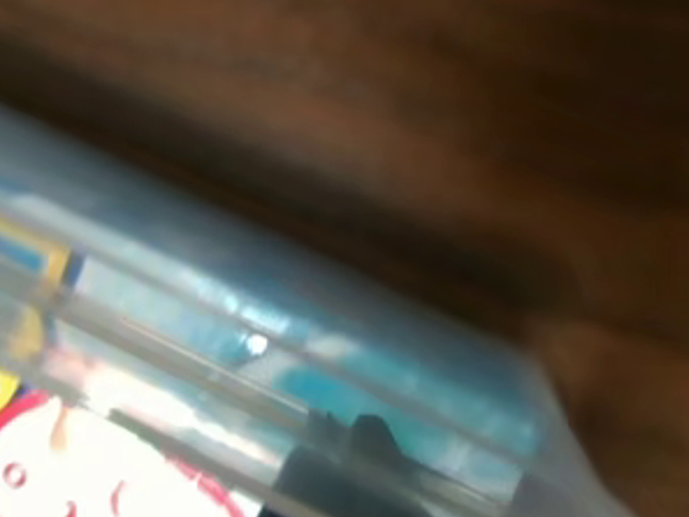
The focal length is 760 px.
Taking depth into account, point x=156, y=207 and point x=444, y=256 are 0.061 m apart.
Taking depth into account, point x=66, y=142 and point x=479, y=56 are 0.088 m apart.
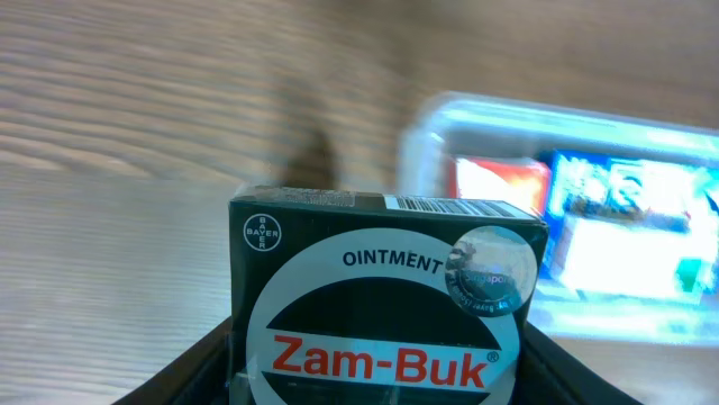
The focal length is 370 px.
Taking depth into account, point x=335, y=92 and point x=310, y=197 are 0.232 m apart.
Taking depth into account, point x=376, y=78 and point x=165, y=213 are 0.195 m apart.
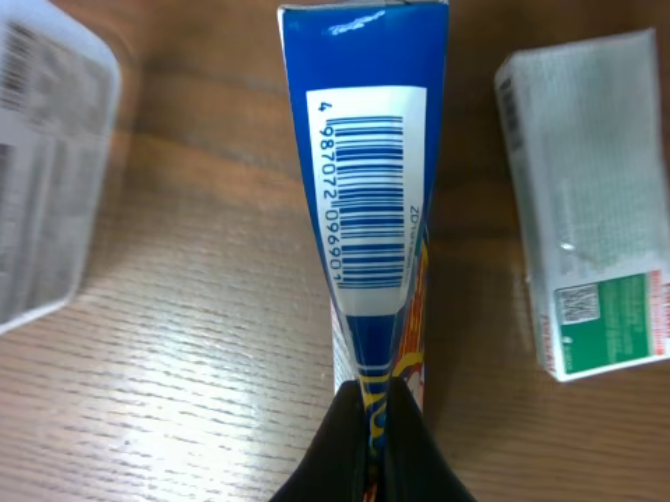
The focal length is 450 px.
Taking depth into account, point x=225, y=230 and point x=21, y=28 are 0.090 m apart.
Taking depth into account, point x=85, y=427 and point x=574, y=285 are 0.209 m apart.
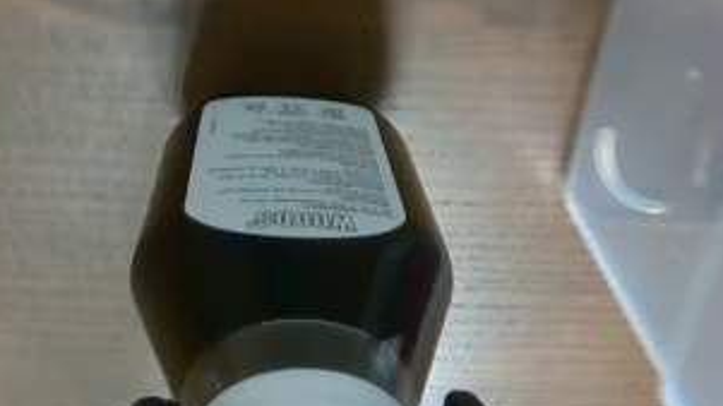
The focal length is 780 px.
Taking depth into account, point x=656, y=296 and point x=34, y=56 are 0.176 m apart.
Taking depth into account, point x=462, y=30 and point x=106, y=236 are 0.101 m apart.
